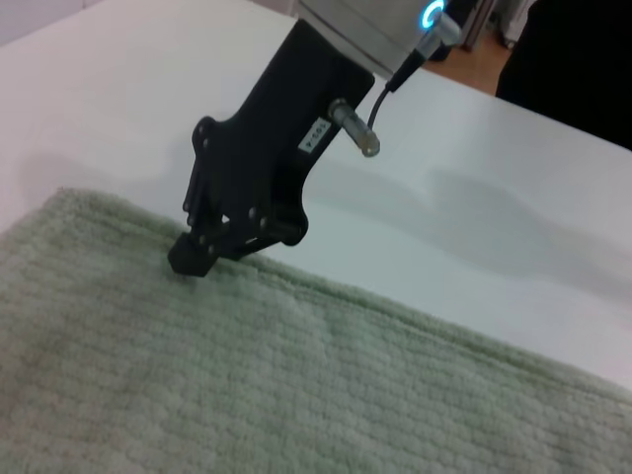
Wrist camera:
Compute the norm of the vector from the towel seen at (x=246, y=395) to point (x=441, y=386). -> 4.1 inches
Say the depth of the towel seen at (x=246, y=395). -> 10.9 inches
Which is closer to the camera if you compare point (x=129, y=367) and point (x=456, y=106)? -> Point (x=129, y=367)
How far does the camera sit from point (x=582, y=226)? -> 19.7 inches
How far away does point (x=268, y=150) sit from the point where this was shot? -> 10.5 inches
